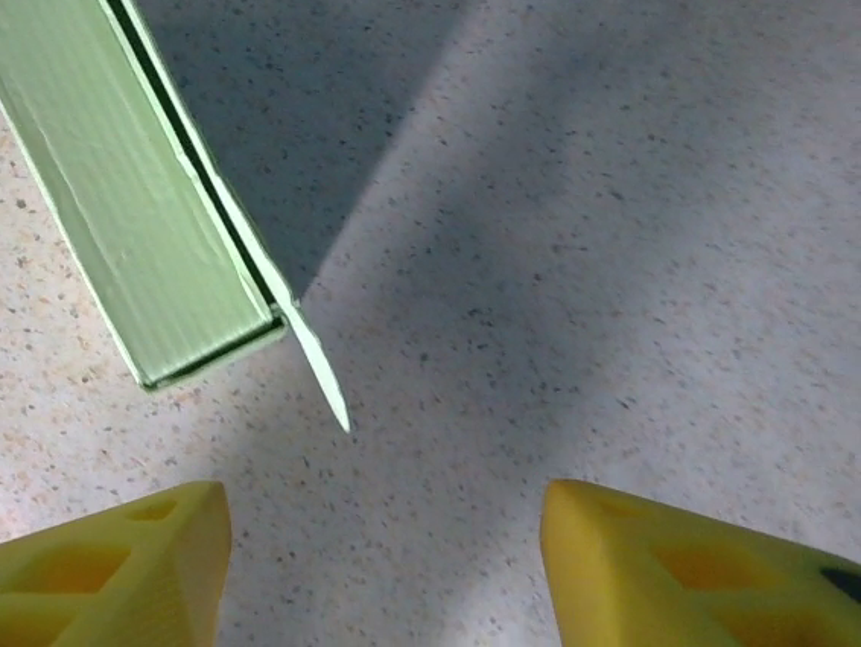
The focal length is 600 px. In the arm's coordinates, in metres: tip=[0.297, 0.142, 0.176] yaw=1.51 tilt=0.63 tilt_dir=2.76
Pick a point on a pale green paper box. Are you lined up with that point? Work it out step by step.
Pale green paper box: at (186, 283)
Spot straight below the gripper: (299, 421)
Offset right in the picture ≈ -0.038 m
Offset up in the picture ≈ 0.045 m
Picture right, in the arm's axes = (cos(yaw), sin(yaw)) = (cos(1.51), sin(1.51)) = (0.061, 0.998)
Picture up, in the arm's axes = (-sin(yaw), cos(yaw)) = (-0.998, 0.061)
Move = offset right * picture right + offset up * picture up = -0.038 * (0.061, 0.998) + 0.045 * (-0.998, 0.061) = (-0.047, -0.035) m
Goal = tip + move = (0.297, 0.142) + (-0.047, -0.035) = (0.250, 0.107) m
Distance to move = sqrt((-0.047)^2 + (-0.035)^2) = 0.059 m
Lined up (within 0.02 m)? 0.059 >= 0.02, so no
